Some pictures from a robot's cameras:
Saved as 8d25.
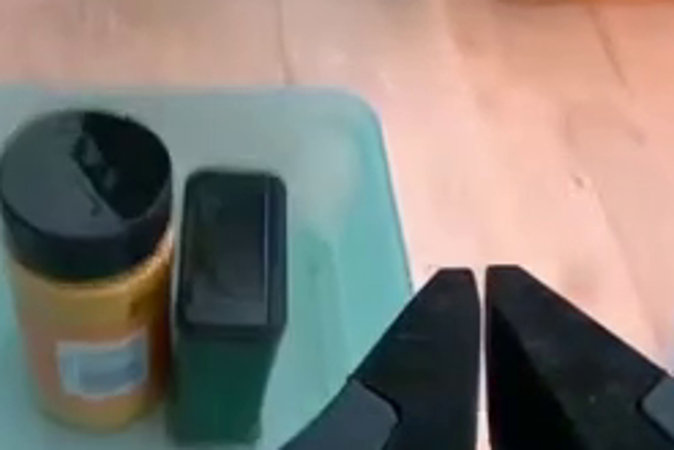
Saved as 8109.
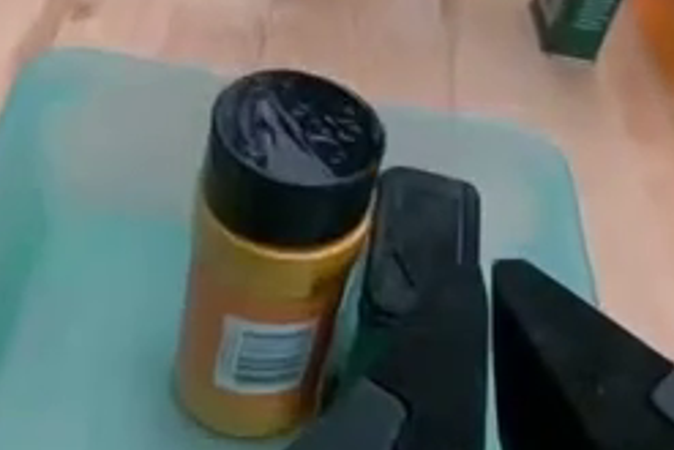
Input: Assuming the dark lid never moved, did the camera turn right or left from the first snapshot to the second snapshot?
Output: left
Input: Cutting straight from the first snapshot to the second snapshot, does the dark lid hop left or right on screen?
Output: right
